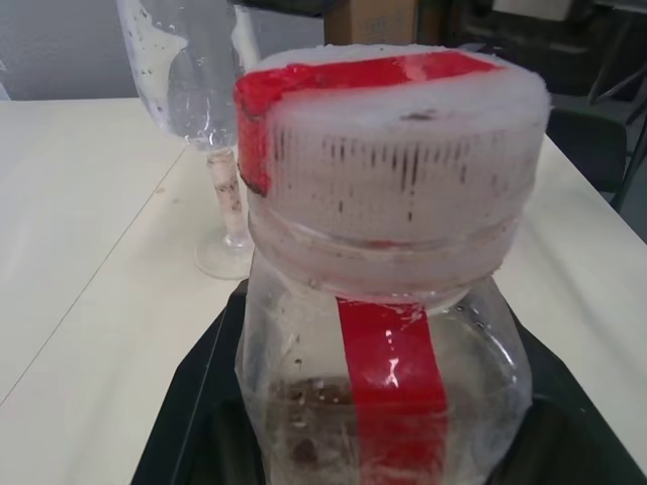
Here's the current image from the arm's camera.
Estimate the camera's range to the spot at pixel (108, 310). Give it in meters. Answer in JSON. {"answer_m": 0.262}
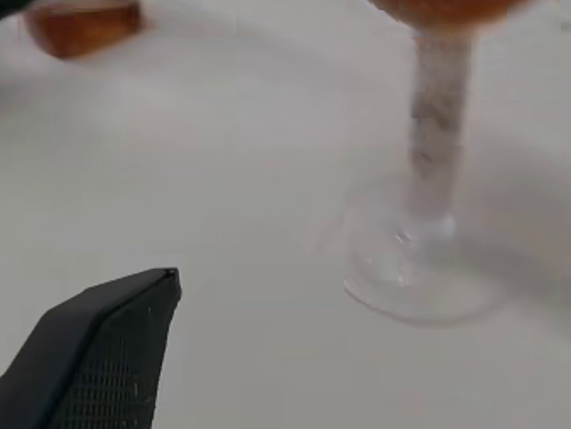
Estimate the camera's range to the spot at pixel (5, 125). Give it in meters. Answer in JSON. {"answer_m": 0.302}
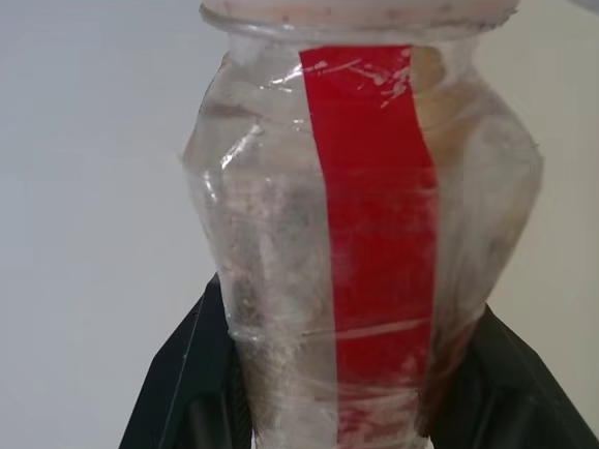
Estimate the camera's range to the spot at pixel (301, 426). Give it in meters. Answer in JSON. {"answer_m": 0.069}
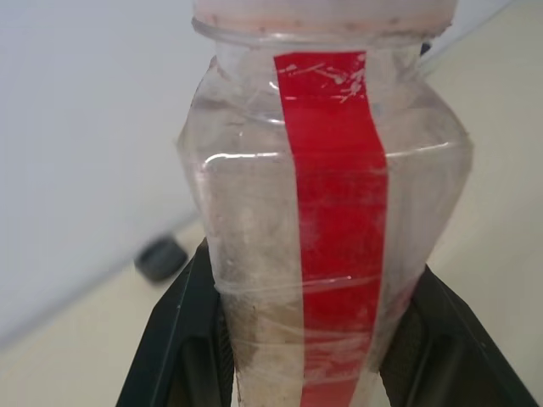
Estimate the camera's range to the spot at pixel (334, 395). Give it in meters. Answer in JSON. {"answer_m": 0.071}
